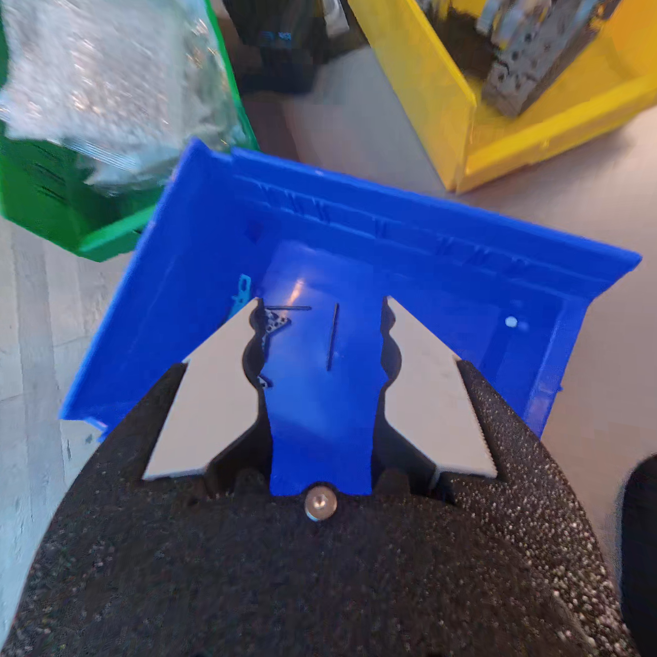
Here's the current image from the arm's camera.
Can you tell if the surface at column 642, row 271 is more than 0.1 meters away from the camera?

yes

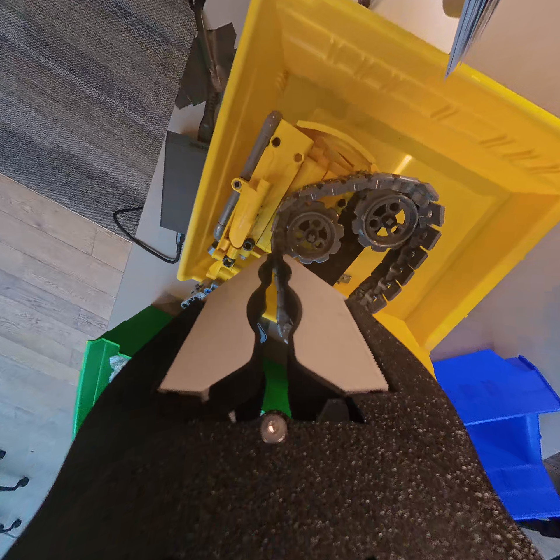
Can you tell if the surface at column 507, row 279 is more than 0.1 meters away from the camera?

yes

